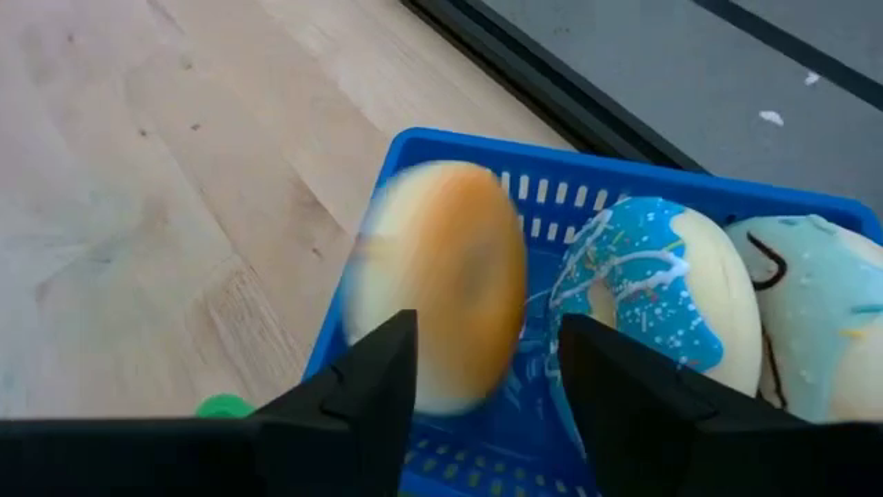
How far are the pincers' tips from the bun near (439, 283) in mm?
21
